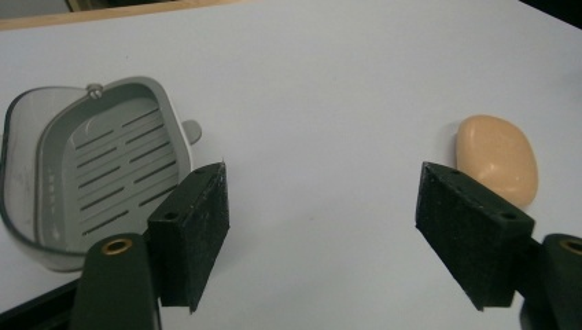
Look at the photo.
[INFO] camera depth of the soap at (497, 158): 0.22 m
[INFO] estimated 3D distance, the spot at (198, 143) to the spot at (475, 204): 0.20 m
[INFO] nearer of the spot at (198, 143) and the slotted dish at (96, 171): the slotted dish at (96, 171)
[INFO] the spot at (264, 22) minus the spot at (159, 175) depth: 0.20 m
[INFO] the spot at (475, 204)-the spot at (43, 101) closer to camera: the spot at (475, 204)
